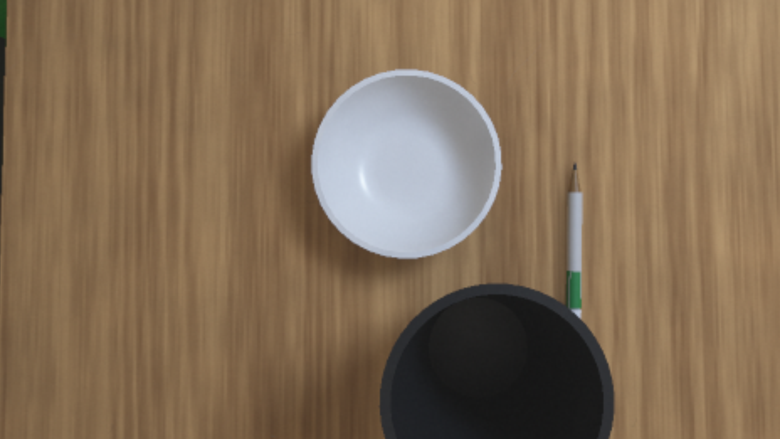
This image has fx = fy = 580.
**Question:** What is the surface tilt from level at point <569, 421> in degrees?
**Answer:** ~84 degrees.

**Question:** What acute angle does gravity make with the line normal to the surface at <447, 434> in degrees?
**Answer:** ~84 degrees.

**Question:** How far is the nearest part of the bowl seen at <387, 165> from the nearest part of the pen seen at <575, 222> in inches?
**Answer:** ~1.8 in.

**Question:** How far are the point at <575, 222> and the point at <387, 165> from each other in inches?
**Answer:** ~4.3 in.

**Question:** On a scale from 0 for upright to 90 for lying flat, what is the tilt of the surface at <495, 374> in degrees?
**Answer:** ~90 degrees.

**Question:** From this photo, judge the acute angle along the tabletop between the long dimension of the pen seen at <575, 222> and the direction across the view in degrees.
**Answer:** ~89 degrees.

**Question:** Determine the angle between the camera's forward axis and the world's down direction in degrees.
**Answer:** ~5 degrees.

